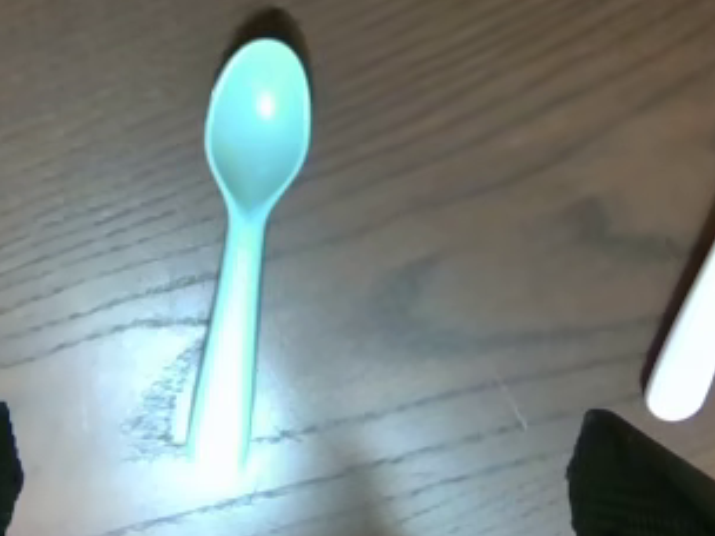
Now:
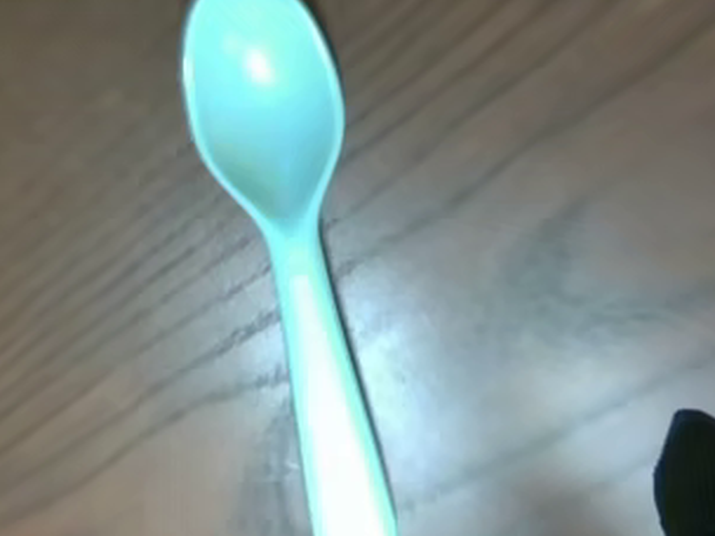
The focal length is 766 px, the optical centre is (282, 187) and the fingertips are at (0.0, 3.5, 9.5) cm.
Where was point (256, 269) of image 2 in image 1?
[211, 239]
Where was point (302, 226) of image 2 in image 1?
[256, 217]
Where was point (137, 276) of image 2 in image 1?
[126, 219]
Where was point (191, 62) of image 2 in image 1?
[222, 86]
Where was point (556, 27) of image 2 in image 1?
[453, 140]
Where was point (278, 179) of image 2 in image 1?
[251, 181]
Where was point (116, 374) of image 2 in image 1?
[85, 285]
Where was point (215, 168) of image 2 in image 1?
[211, 159]
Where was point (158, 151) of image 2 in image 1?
[174, 137]
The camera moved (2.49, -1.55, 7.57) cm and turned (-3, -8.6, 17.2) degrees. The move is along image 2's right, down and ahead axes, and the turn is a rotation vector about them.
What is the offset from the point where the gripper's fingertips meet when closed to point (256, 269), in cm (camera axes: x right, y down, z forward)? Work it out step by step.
Same point in image 1: (211, 239)
Lens distortion: small
Corrected for the turn = (211, 239) rotated by (3, 8.6, -17.2) degrees = (337, 201)
Shift in x = 337 - 256 = 81 px
Pixels from centre = 337 - 282 = 55 px
Depth = (focal length × move right - pixels from centre × move ahead) / shift = (766 × 2.49 - 55 × 7.57) / 81 = (1907.34 - 416.35) / 81 = 1490.99 / 81 = 18.4 cm
Right of the camera = (x - centre x) × depth / focal length = (256 - 282) × 18.4 / 766 = -0.6 cm
Down from the camera = (y - centre y) × depth / focal length = (269 - 187) × 18.4 / 766 = 2.0 cm
Offset = (right, down, depth) - fingertips = (-0.6, 2.0, 18.4) - (0.0, 3.5, 9.5) = (-0.6, -1.5, 8.9) cm
Between the fingers? no
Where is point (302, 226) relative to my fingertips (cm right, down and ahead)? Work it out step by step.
Same point in image 1: (256, 217)
Lens distortion: small
Corrected for the turn = (256, 217) rotated by (3, 8.6, -17.2) degrees = (374, 167)
Shift in x = 374 - 302 = 72 px
Pixels from centre = 374 - 282 = 92 px
Depth = (focal length × move right - pixels from centre × move ahead) / shift = (766 × 2.49 - 92 × 7.57) / 72 = (1907.34 - 696.44) / 72 = 1210.9 / 72 = 16.8 cm
Right of the camera = (x - centre x) × depth / focal length = (302 - 282) × 16.8 / 766 = 0.4 cm
Down from the camera = (y - centre y) × depth / focal length = (226 - 187) × 16.8 / 766 = 0.9 cm
Offset = (right, down, depth) - fingertips = (0.4, 0.9, 16.8) - (0.0, 3.5, 9.5) = (0.4, -2.6, 7.3) cm
Between the fingers? no
